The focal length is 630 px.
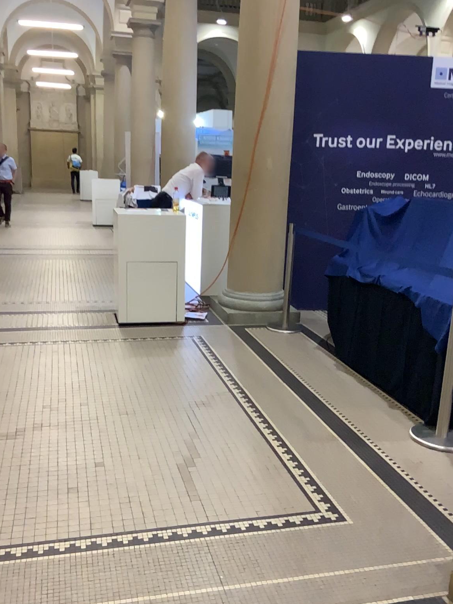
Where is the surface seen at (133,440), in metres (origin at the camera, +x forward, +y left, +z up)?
(3.25, 0.49, -0.72)

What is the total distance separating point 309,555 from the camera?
2.36m

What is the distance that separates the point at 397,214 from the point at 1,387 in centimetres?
294

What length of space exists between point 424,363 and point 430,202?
47.3 inches

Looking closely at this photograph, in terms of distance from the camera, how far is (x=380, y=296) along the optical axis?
4241 mm

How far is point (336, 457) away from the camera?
314 cm

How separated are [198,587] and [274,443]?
1.20m

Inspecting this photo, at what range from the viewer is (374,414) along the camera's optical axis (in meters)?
3.71

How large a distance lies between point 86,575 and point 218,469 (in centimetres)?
93

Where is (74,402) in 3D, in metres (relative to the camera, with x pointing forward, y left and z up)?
(3.70, 0.90, -0.60)

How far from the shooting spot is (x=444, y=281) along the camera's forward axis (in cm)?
362

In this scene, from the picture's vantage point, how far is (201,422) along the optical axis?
3.50m

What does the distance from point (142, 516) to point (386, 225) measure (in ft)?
9.50

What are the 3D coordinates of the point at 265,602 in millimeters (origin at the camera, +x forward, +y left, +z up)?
(2090, -132, -1009)

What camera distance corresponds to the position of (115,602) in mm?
2061

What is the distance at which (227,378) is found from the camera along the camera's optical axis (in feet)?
13.8

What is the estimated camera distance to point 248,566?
2.28 metres
